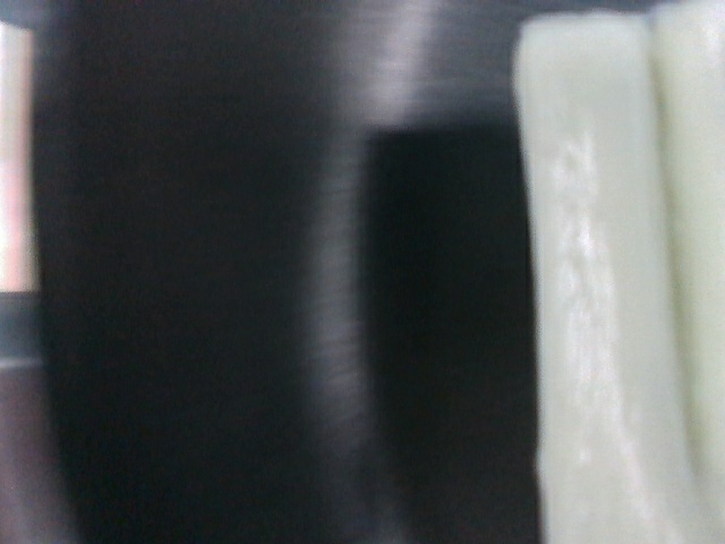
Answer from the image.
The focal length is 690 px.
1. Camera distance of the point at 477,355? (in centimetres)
Roughly 8.5 cm
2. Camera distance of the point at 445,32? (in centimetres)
Roughly 8.3 cm
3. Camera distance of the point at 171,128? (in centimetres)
Roughly 6.4 cm
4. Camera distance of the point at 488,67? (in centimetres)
Roughly 8.4 cm
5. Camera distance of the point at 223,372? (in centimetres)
Roughly 7.1 cm
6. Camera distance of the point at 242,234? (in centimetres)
Roughly 7.2 cm
